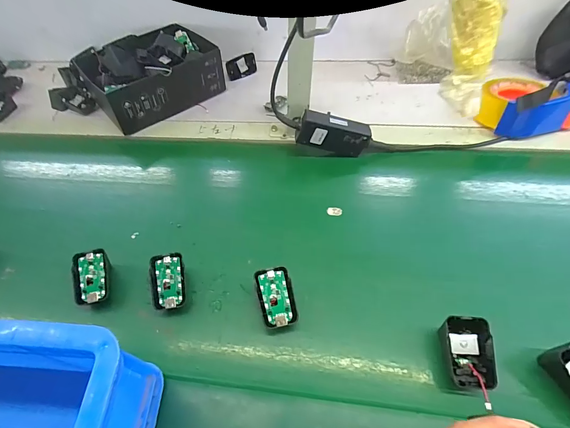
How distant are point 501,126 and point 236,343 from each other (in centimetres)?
54.7

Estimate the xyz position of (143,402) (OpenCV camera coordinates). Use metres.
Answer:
(-0.143, 0.190, 0.314)

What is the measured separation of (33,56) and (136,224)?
2.320 feet

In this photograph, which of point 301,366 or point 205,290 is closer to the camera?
point 301,366

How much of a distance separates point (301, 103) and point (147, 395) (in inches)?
17.89

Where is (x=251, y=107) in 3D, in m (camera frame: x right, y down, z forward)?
(-0.069, -0.215, 0.649)

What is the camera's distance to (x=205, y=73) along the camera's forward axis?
2.110ft

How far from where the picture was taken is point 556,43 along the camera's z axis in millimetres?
678

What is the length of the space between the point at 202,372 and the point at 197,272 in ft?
0.43

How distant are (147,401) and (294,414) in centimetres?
15.1

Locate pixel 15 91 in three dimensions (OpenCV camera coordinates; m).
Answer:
(-0.629, -0.287, 0.696)

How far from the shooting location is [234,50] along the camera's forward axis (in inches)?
28.57

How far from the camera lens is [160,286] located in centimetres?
40.1

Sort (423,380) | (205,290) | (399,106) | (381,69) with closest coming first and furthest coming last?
1. (423,380)
2. (205,290)
3. (399,106)
4. (381,69)

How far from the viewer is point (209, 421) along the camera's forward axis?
32.8 cm

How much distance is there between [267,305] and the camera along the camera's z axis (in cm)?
39.2

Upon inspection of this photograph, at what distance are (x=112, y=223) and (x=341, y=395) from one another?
1.275 feet

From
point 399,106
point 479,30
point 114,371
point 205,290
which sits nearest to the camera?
point 479,30

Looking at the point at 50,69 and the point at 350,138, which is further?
the point at 50,69

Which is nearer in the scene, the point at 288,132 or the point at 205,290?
the point at 205,290

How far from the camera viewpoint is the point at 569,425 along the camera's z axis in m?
0.36

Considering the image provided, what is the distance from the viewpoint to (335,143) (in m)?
0.55

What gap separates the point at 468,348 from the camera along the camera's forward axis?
1.220 ft
